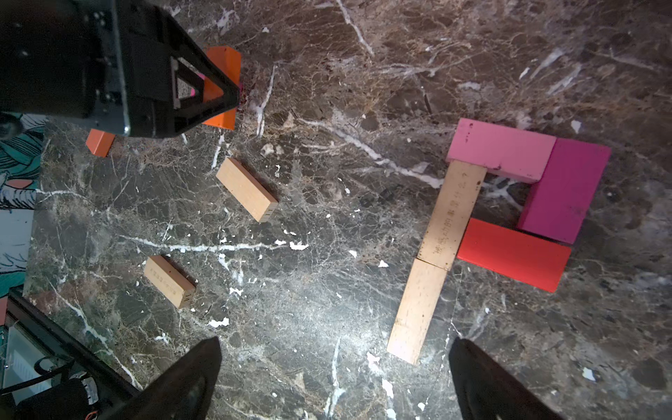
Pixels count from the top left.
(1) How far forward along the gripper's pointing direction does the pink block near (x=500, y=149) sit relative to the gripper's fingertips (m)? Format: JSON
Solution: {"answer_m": 0.106}
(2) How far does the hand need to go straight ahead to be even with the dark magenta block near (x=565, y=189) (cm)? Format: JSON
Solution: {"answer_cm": 8.2}
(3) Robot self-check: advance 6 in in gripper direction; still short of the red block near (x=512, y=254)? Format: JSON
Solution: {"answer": false}
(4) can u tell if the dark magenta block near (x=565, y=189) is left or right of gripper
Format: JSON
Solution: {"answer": "right"}
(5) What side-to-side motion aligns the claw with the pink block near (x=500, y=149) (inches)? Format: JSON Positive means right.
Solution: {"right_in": 4.6}
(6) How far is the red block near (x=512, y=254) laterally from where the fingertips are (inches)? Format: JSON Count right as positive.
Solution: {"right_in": 4.8}
